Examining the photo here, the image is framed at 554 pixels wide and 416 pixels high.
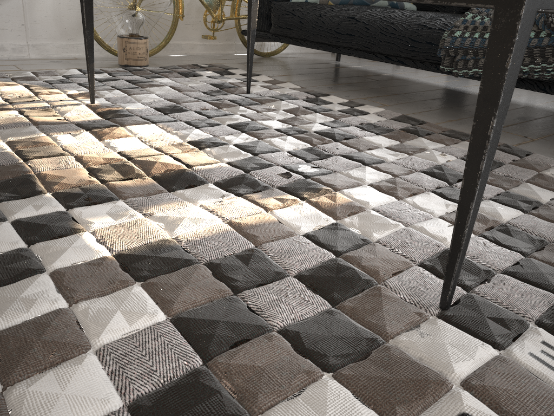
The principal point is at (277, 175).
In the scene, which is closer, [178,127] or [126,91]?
[178,127]

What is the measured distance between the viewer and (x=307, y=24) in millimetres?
2526

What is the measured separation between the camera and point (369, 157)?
1.39 metres

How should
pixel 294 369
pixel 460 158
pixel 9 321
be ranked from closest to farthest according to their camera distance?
pixel 294 369, pixel 9 321, pixel 460 158

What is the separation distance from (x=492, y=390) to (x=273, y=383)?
0.83ft

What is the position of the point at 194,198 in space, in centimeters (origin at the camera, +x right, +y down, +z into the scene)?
(-18, 5, 103)

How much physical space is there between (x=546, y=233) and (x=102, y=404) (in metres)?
0.91

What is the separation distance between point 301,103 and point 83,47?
5.16ft

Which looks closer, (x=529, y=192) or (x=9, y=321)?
(x=9, y=321)

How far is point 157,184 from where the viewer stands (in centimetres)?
110

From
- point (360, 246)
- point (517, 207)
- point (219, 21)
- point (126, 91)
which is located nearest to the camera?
point (360, 246)

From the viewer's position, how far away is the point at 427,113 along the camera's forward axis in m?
2.10

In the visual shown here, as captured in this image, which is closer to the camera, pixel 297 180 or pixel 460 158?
pixel 297 180

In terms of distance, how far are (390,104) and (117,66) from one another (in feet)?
4.86

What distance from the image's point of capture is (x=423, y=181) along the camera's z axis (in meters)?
1.24

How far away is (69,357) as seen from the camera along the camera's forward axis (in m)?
0.56

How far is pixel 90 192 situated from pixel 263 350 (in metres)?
0.58

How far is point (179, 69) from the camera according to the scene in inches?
99.4

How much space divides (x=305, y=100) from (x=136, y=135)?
0.88 m

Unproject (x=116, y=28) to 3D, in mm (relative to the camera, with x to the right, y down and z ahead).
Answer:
(-845, -770, 2523)

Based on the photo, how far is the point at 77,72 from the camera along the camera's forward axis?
2277mm

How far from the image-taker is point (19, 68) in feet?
7.74

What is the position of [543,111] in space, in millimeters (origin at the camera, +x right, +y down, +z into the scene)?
(1311, -311, 2350)
